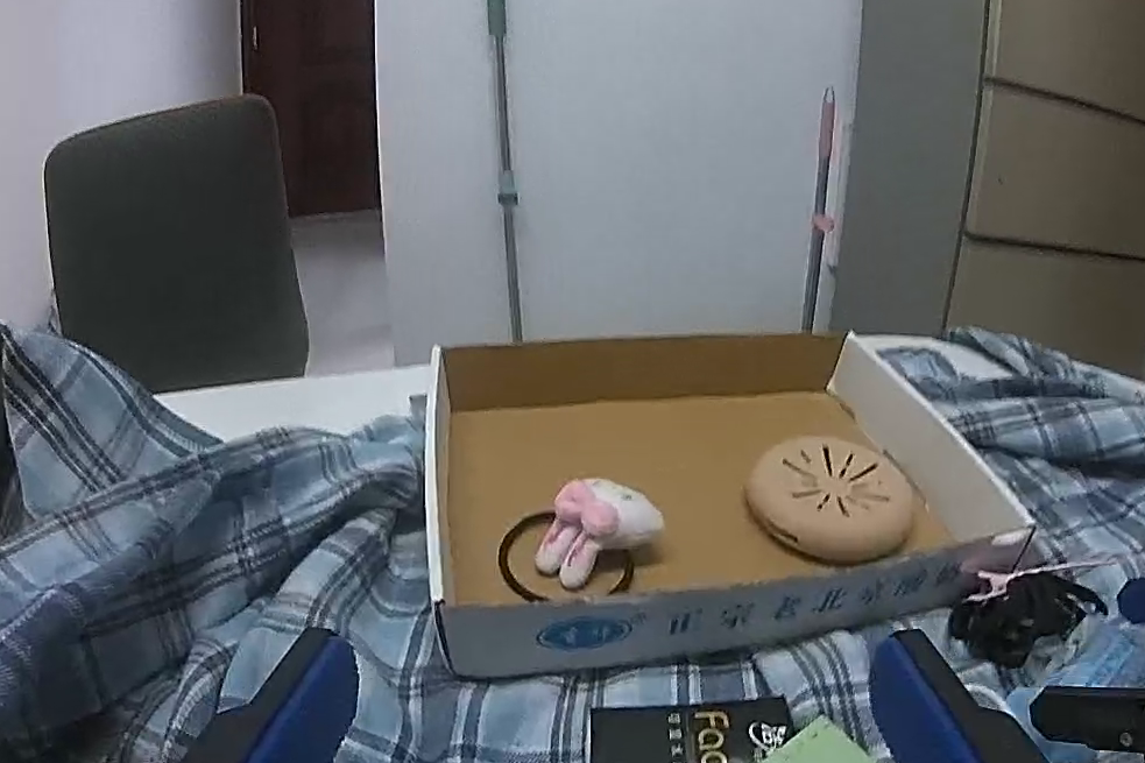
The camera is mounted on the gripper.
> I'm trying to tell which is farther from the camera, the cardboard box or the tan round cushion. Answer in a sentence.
The cardboard box is the more distant one.
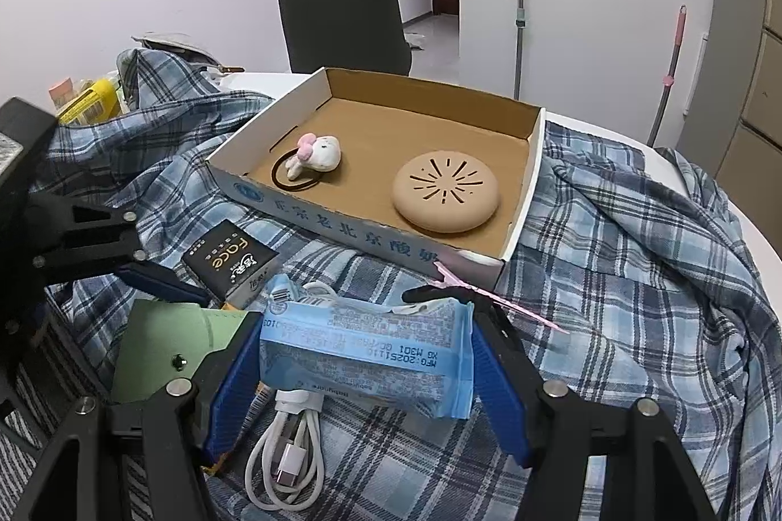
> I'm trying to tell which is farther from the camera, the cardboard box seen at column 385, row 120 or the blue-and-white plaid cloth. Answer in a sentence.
The cardboard box is the more distant one.
